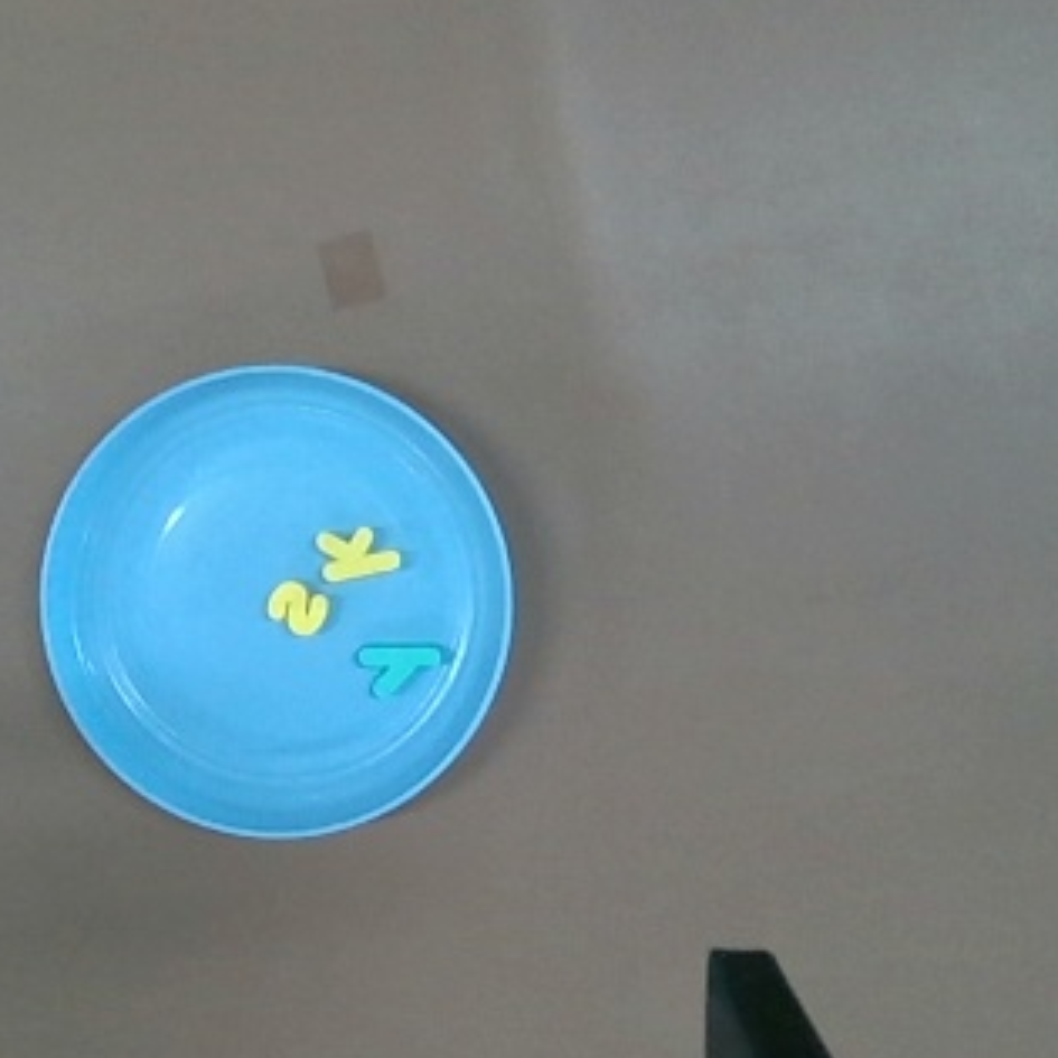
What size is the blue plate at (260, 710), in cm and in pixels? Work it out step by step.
Real size ≈ 19.8 cm
Edge pixels: (277, 367), (277, 838)
Apparent size = 838 − 367 = 471 px
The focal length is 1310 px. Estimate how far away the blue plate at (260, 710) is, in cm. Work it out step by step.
Depth = focal length × real size / apparent size = 1310 × 19.8 / 471 = 55.1 cm
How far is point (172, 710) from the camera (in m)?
0.563
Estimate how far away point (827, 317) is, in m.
0.550
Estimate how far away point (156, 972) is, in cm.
57.6
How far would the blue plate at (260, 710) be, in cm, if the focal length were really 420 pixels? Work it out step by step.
Depth = focal length × real size / apparent size = 420 × 19.8 / 471 = 17.7 cm
